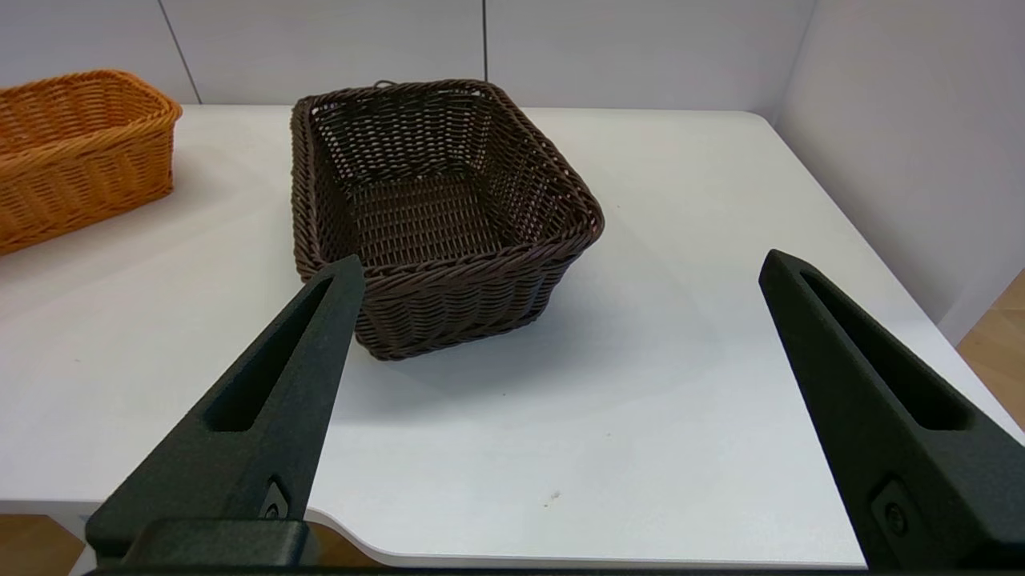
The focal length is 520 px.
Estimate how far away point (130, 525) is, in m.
0.061
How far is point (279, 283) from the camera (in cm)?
42.9
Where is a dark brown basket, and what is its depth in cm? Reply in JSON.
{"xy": [439, 190], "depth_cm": 53.6}
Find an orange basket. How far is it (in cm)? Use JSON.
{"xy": [105, 146], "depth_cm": 46.2}
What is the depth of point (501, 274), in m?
0.319
